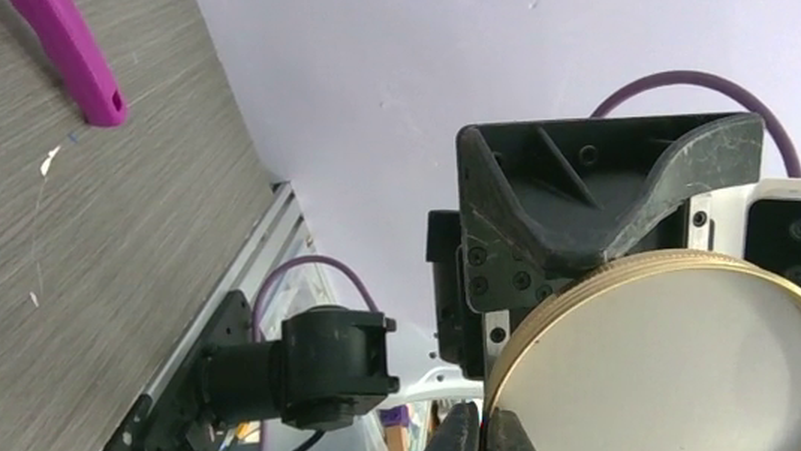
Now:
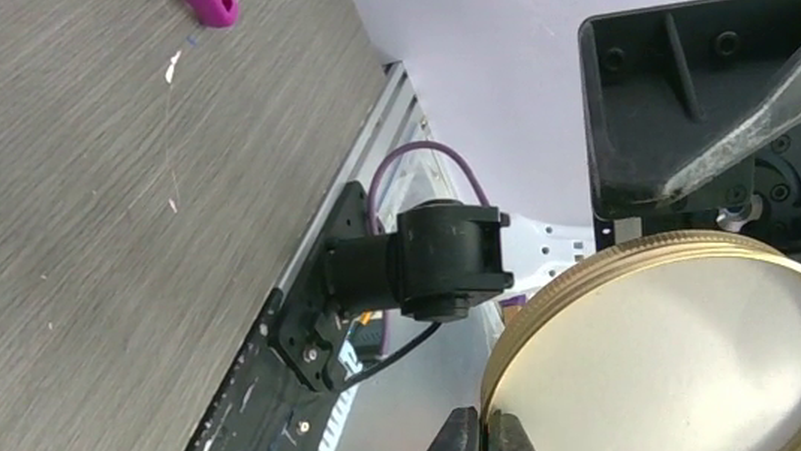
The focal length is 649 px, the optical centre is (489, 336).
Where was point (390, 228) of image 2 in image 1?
[272, 337]
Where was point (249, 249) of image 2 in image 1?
[117, 351]
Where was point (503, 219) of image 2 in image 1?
[389, 324]
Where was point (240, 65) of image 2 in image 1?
[123, 167]
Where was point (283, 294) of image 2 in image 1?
[152, 401]
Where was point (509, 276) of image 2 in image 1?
[395, 380]
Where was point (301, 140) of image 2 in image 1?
[183, 245]
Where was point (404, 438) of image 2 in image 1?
out of view
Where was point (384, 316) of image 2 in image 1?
[261, 428]
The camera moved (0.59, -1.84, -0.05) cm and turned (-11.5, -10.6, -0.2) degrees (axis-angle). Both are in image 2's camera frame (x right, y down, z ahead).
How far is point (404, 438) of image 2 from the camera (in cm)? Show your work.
In image 1: out of view, so can't triangulate
Depth ≈ 65.6 cm
